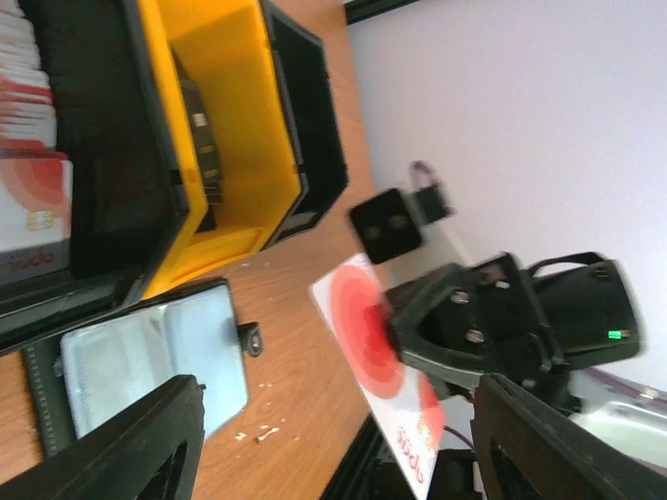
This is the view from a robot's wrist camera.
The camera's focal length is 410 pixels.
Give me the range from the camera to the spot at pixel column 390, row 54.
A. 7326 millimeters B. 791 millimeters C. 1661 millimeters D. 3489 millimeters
B.
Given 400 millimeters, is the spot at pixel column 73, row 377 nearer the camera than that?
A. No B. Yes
B.
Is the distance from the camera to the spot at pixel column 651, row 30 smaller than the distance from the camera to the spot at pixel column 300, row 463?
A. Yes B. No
B.
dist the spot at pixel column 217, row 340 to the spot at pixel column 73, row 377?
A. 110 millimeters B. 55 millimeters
A.
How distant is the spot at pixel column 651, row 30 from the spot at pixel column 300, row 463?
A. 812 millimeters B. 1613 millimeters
A.
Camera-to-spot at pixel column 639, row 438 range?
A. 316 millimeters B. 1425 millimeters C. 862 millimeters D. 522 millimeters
A.
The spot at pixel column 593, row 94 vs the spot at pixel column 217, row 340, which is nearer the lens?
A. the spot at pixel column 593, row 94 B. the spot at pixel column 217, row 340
B.
